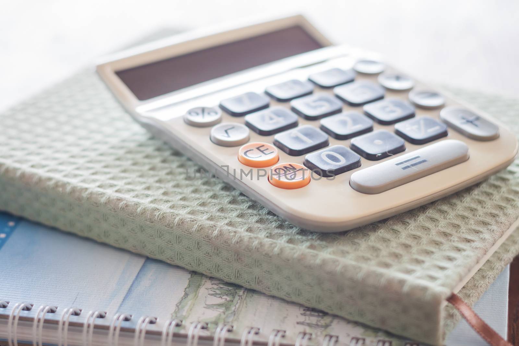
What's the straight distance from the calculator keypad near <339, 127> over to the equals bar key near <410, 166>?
~3 centimeters
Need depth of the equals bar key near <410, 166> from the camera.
~29 centimeters
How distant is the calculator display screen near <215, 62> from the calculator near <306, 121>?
~6 centimeters
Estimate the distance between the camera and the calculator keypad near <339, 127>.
~31 centimeters
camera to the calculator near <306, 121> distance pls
~32 centimeters
